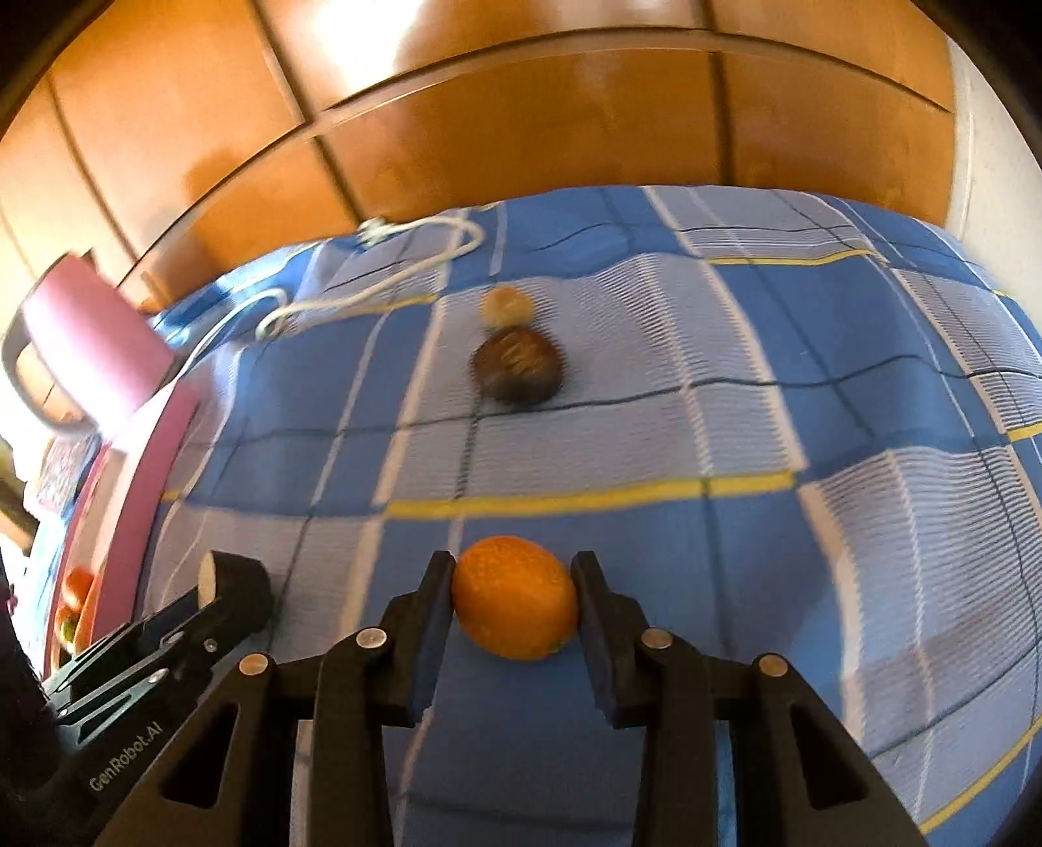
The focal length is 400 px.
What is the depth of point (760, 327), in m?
0.165
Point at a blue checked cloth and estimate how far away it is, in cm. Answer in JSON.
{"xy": [790, 436], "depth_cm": 12.9}
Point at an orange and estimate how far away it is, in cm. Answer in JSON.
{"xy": [515, 601], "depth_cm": 9.9}
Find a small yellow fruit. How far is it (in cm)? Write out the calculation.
Position in the image: (505, 304)
Edge pixels: (480, 309), (533, 302)
Apparent size = √((533 - 480)² + (309 - 302)²) = 53 px
True size ≈ 2.8 cm
Distance from the camera = focal length × true size / apparent size = 400 × 2.8 / 53 = 21.1 cm
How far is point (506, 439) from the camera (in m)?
0.166
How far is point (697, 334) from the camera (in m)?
0.169
